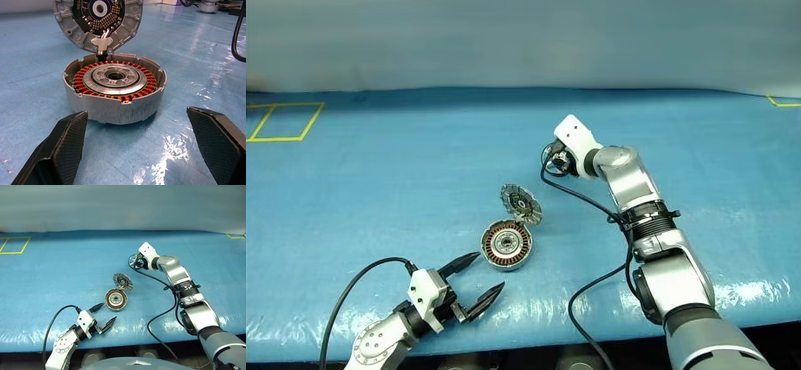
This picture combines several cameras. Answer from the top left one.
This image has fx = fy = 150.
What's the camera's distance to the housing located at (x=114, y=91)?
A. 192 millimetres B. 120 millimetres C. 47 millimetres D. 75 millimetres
B.
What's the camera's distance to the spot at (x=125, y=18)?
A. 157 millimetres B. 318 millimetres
A.
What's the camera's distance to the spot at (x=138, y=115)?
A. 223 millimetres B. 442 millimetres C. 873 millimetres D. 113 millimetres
D.
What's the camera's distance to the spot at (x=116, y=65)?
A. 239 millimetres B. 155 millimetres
B.
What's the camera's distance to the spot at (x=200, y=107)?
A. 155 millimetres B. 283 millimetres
A.
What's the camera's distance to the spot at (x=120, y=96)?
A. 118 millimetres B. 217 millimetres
A.
